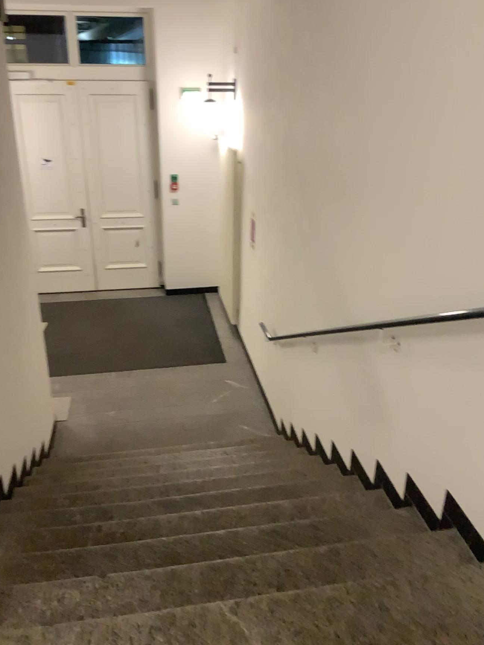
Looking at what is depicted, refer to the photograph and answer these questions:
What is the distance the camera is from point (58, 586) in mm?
1978

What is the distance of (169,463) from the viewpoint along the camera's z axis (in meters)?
3.88

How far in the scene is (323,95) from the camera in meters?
3.29

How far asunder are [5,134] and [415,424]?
9.51ft

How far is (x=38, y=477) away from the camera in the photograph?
147 inches

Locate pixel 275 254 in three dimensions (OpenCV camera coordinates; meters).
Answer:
(0.24, -0.49, 4.24)

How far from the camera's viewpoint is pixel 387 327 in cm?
274

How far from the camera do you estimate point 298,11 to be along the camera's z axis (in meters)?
3.66

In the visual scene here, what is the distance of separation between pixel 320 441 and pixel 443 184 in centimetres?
206

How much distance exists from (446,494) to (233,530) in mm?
848

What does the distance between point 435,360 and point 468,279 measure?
1.34ft

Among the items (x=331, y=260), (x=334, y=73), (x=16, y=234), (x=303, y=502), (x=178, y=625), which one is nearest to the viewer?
(x=178, y=625)

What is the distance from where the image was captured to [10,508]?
303 cm

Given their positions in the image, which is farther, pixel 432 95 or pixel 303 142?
pixel 303 142

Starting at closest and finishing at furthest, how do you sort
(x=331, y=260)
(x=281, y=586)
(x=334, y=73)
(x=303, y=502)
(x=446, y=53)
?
(x=281, y=586)
(x=446, y=53)
(x=303, y=502)
(x=334, y=73)
(x=331, y=260)

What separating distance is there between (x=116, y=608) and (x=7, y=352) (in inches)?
84.0

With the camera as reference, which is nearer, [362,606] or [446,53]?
[362,606]

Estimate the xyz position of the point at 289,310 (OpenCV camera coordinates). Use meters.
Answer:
(0.35, -0.09, 4.28)

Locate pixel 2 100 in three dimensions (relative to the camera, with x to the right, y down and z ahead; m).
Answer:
(-1.42, -1.31, 3.49)

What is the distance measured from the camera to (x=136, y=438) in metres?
4.73

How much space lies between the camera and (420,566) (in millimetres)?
1971

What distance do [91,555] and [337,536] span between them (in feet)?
3.06

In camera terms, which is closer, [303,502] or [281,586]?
[281,586]
